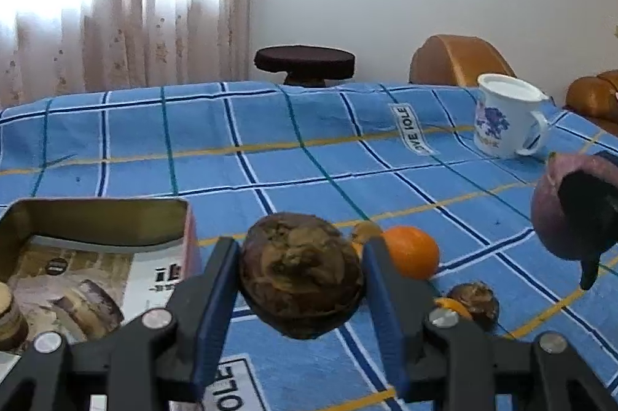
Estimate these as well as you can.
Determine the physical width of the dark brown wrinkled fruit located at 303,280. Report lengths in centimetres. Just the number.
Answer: 3.5
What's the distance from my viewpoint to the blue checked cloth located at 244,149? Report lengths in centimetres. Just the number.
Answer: 42.2
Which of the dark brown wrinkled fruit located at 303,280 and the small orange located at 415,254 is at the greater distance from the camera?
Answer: small orange
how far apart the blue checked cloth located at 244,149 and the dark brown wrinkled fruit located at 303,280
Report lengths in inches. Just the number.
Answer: 13.0
